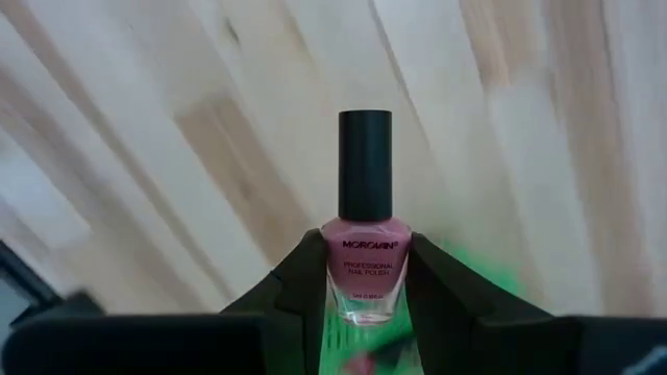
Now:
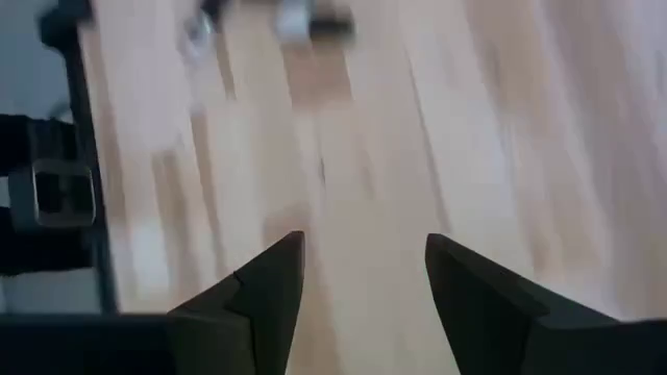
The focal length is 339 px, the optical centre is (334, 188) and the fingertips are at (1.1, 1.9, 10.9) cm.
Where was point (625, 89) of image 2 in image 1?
out of view
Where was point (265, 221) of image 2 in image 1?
[180, 116]
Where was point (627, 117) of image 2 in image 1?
out of view
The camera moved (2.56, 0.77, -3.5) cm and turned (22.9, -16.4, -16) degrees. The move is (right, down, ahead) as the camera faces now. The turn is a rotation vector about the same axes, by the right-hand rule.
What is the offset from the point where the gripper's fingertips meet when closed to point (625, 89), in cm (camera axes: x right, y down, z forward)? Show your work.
Match in image 1: out of view, so can't triangulate
Depth ~ 20.5 cm
Right of the camera ~ 17.9 cm
Down from the camera ~ -6.1 cm
Offset = (right, down, depth) - fingertips = (17.9, -6.1, 20.5) - (1.1, 1.9, 10.9) = (16.8, -8.0, 9.6) cm
Would closing now pinch that exact spot? no
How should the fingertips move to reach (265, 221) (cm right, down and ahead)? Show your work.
Match in image 1: (180, 116)
Lens distortion: small
With the camera's turn undone = (180, 116) rotated by (-22.9, 16.4, 16) degrees = (293, 229)
Shift in x = 293 - 265 = 28 px
Pixels from centre = 293 - 334 = -41 px
Depth = (focal length * move right - pixels from centre * move ahead) / shift = (339 * 2.56 - (-41) * (-3.5)) / 28 = (867.84 - 143.5) / 28 = 724.34 / 28 = 25.9 cm
Right of the camera = (x - centre x) * depth / focal length = (265 - 334) * 25.9 / 339 = -5.3 cm
Down from the camera = (y - centre y) * depth / focal length = (221 - 188) * 25.9 / 339 = 2.5 cm
Offset = (right, down, depth) - fingertips = (-5.3, 2.5, 25.9) - (1.1, 1.9, 10.9) = (-6.4, 0.6, 15.0) cm
Would closing now pinch that exact spot? no
